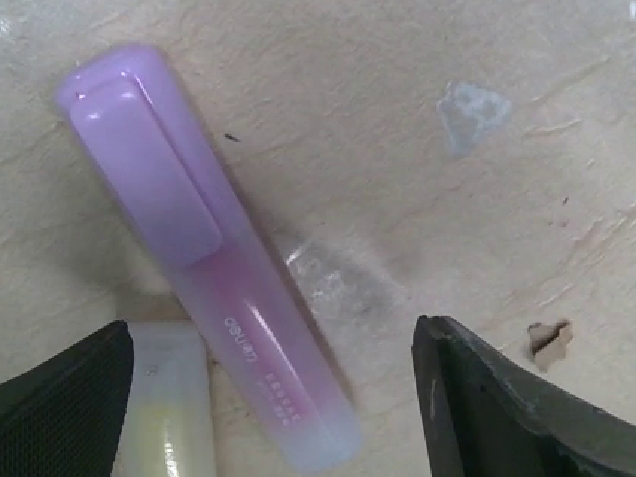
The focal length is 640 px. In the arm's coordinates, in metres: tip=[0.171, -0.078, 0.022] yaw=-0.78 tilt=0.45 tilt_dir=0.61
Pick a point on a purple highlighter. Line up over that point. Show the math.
Purple highlighter: at (197, 246)
Going straight down, the gripper lands at: (281, 315)
Error right in the image ≈ -0.018 m
Error up in the image ≈ 0.021 m
Image right, in the arm's axes = (cos(yaw), sin(yaw)) = (cos(-0.78), sin(-0.78)) = (0.711, -0.703)
Image up, in the arm's axes = (-sin(yaw), cos(yaw)) = (0.703, 0.711)
Move = error right · image right + error up · image up = -0.018 · (0.711, -0.703) + 0.021 · (0.703, 0.711) = (0.002, 0.028) m
Goal = tip + move = (0.171, -0.078) + (0.002, 0.028) = (0.173, -0.050) m
Length of the move = √(0.002² + 0.028²) = 0.028 m
Lined up to begin with (within 0.02 m)? 0.028 ≥ 0.02, so no
